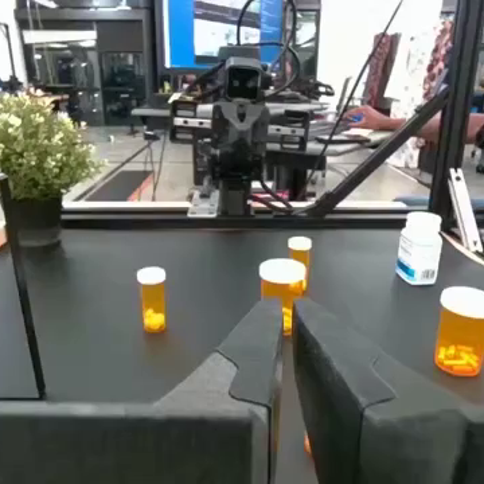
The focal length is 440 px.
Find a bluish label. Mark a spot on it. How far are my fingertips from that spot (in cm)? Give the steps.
Where the fingertips would meet: pixel (283, 322), depth ≈ 11.0 cm
Bluish label: pixel (420, 252), depth ≈ 53.2 cm
Forward = object depth − fingertip depth = 53.2 − 11.0 = 42.2 cm
Right of the fingertips ≈ 20.7 cm
Down from the fingertips ≈ -1.2 cm
Straight-line distance = √(forward² + right² + down²) = √(42.2² + 20.7² + (-1.2)²) = 47.0 cm
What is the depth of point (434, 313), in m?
0.480
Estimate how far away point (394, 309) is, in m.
0.489
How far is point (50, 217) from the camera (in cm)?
65.5
